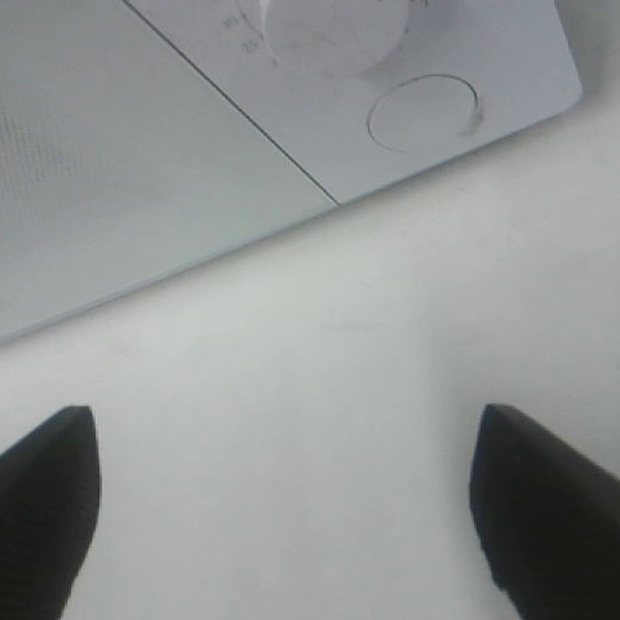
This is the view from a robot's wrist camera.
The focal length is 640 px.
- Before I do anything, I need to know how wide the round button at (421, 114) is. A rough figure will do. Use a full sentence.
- The real-world width of the round button at (421, 114) is close to 4 centimetres.
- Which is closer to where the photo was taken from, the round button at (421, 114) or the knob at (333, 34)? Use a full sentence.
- Between the round button at (421, 114) and the knob at (333, 34), the one more in the foreground is the knob.
